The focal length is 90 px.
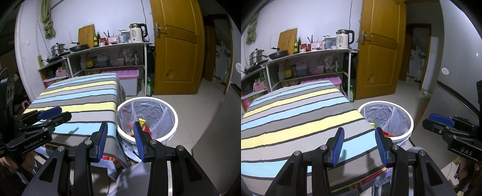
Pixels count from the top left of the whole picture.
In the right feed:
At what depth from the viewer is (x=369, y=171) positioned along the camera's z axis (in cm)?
14.7

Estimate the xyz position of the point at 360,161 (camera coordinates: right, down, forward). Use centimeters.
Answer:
(0.0, 11.6, 16.7)

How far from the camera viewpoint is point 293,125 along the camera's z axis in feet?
0.728

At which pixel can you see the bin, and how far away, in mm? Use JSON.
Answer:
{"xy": [409, 118], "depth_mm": 375}

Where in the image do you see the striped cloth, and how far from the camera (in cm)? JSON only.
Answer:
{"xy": [301, 114], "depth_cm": 26.6}

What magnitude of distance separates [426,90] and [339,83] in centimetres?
227.9

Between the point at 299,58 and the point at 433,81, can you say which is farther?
the point at 433,81

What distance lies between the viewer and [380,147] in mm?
87

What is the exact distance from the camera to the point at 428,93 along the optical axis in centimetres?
186.5

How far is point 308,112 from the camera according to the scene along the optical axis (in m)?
0.282

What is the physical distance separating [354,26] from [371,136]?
1.599 metres

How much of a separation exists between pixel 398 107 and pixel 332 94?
328 mm

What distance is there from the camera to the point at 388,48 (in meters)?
1.151

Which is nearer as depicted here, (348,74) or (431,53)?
(348,74)

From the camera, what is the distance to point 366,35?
903mm

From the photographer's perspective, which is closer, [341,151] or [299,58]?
[341,151]

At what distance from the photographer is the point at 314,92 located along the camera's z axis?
1.330 ft

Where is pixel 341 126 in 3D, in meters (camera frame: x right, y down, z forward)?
(-0.052, 0.059, 0.249)

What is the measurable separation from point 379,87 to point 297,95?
1.282m
